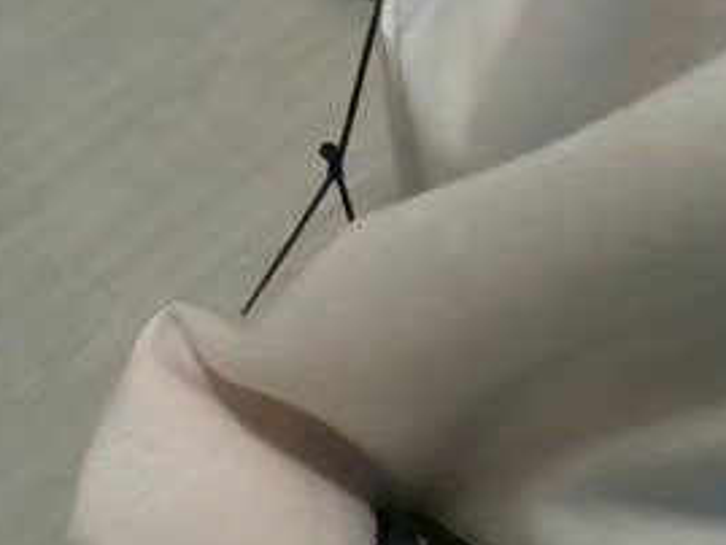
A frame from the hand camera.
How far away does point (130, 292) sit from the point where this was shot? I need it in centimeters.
81.4 centimeters
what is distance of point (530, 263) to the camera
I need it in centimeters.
7.1 centimeters
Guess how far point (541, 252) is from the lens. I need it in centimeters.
7.1 centimeters
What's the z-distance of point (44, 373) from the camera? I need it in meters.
0.779 meters
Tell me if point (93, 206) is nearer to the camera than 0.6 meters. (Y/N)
N
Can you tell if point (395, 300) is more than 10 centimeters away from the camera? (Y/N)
N
